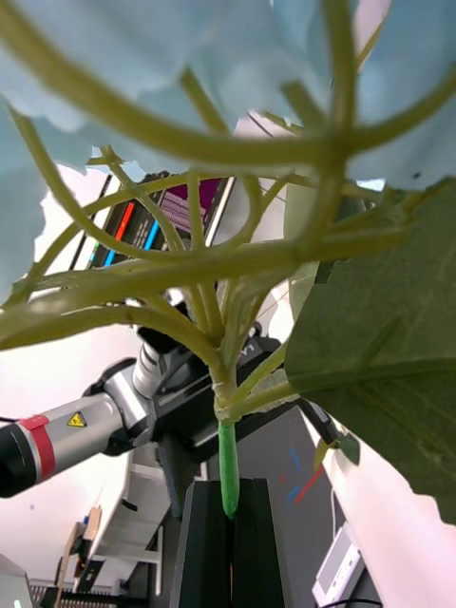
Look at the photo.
The range from the camera to the point at <84, 370> is 2.6m.
The z-distance from the camera to the point at <72, 566> is 3.1m.
Comparing how far the point at <115, 343> and the point at <134, 560> are from the camera, the nearer is the point at <115, 343>.
Out of the point at <47, 548> and the point at <142, 521>, the one further from the camera is the point at <142, 521>.
The scene depth at the point at <215, 210> is 2.1m.
The 3D distance between the point at <72, 566> and the point at <215, 210> comes to 3.1m.
